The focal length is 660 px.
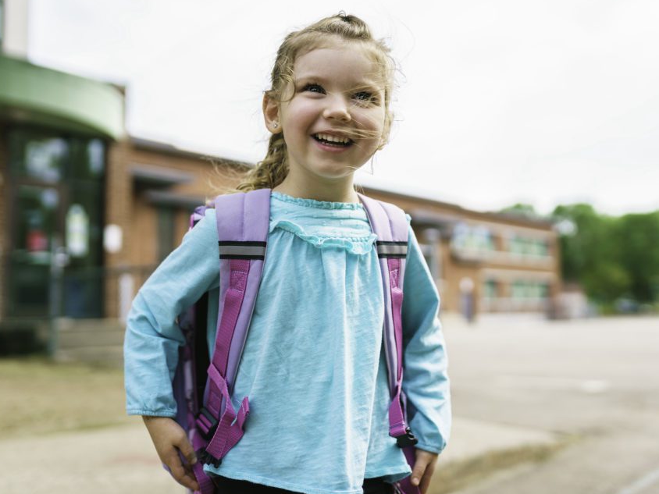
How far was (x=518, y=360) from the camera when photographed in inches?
487

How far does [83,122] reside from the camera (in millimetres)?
11797

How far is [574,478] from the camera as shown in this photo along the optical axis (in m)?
4.26

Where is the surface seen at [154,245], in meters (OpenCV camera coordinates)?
(-5.35, -0.05, 20.30)

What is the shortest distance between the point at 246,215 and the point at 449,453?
3.25m

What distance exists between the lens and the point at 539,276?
43.8 meters

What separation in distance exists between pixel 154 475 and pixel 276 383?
245 cm

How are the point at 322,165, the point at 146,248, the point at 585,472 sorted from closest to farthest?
the point at 322,165
the point at 585,472
the point at 146,248

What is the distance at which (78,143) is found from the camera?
1299 centimetres

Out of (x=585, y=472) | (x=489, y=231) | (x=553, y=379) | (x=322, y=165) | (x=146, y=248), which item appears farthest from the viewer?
(x=489, y=231)

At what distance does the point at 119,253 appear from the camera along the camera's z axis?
13.5 m

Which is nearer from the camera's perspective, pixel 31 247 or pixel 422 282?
pixel 422 282

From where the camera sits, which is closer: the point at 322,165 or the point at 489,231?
the point at 322,165

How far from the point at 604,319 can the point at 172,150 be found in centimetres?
3472

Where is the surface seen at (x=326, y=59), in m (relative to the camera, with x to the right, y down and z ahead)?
(-0.01, -0.46, 1.61)

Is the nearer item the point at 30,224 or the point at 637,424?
the point at 637,424

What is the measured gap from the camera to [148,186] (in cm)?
1993

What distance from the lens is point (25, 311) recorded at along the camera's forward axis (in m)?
12.0

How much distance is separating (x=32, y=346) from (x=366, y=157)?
1039 centimetres

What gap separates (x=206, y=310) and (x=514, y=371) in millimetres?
9462

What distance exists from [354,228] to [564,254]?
78.9m

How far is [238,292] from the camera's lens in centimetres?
156

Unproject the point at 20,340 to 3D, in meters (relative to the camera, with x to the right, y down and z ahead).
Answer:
(-4.91, 1.49, 10.67)
